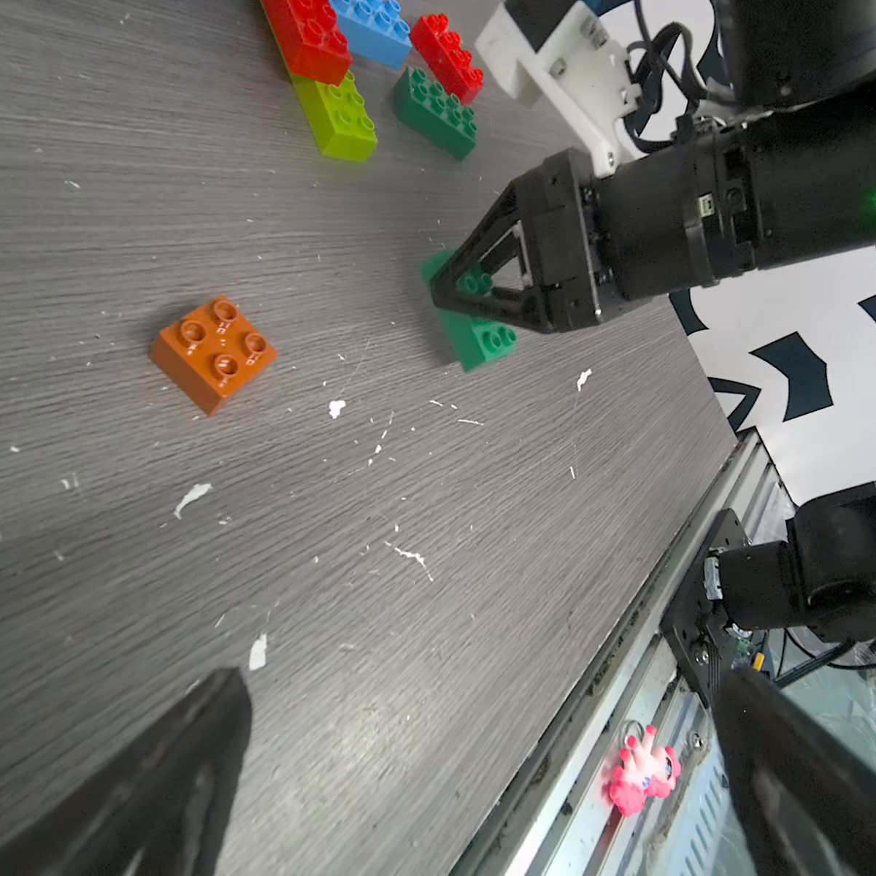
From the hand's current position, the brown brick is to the left.
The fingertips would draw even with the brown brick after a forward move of 12 cm.
